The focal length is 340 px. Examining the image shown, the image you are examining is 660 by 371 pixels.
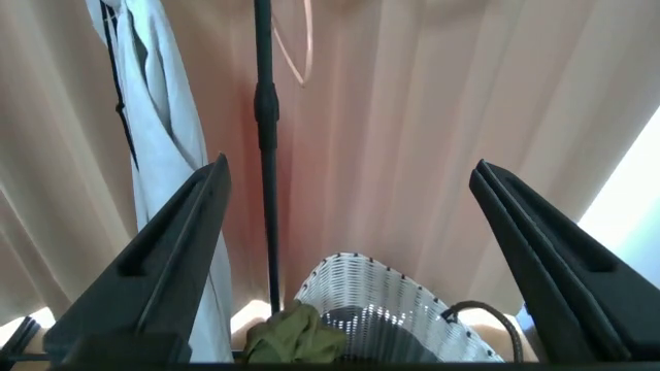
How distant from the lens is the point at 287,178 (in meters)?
0.796

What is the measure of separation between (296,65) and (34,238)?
0.748m

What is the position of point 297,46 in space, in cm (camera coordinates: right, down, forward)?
(-5.9, -26.6, 63.7)

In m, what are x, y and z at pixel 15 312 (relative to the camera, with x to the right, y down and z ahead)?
(-0.843, 0.345, 0.885)

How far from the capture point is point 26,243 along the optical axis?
779 mm

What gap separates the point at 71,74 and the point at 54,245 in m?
0.471

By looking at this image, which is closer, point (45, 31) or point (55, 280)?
point (45, 31)

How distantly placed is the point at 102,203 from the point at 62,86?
0.259 m

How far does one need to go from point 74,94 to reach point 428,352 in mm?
868

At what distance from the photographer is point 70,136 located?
641mm

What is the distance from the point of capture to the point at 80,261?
0.867 meters

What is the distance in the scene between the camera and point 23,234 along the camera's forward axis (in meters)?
0.764

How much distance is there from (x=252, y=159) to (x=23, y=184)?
0.497 m

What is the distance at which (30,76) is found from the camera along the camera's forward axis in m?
0.568

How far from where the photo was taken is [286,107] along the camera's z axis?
27.41 inches

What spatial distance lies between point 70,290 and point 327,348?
813 millimetres

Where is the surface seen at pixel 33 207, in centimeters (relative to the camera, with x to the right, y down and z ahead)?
(-67.6, 5.1, 75.2)

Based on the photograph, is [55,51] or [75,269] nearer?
[55,51]

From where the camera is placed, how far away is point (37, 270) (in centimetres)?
82.4

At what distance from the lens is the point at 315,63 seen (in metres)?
0.669
